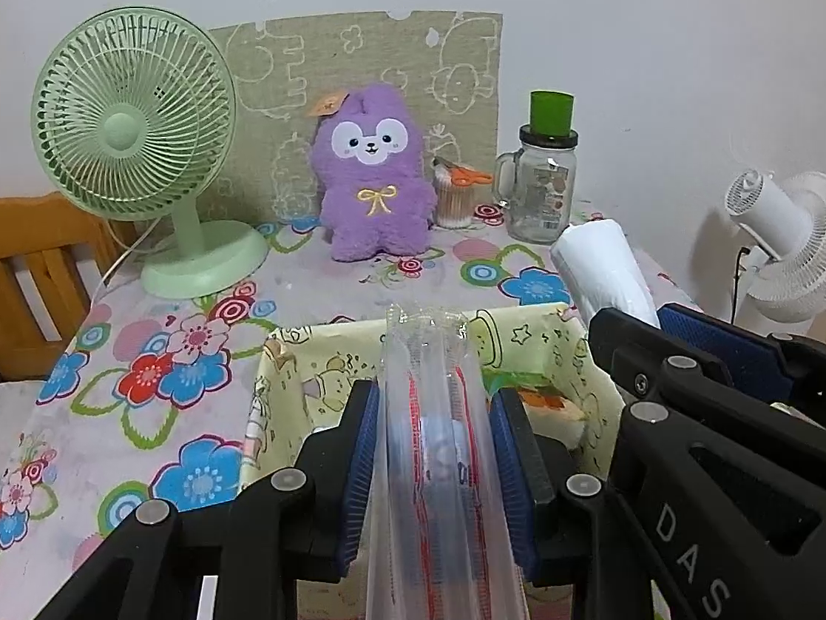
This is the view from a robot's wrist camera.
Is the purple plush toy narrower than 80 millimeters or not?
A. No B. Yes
A.
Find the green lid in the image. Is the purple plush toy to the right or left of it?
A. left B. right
A.
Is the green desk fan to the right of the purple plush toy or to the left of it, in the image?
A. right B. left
B.
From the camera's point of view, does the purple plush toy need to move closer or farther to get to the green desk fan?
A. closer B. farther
A.
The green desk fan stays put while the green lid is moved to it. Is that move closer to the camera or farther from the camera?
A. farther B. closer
B.
